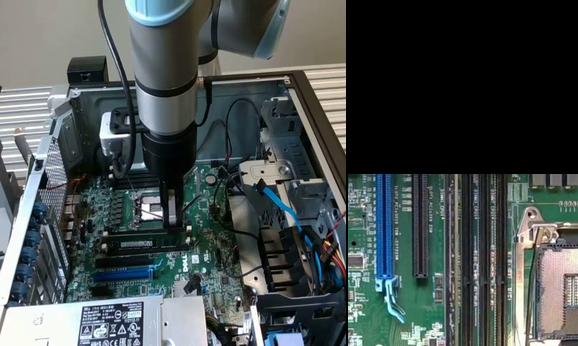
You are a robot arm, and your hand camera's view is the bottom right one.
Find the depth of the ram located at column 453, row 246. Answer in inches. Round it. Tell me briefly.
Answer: Approximately 7 inches.
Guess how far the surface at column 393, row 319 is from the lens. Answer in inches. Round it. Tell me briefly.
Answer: It's about 7 inches away.
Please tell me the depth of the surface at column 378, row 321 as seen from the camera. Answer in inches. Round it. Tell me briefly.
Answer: About 7 inches from the camera.
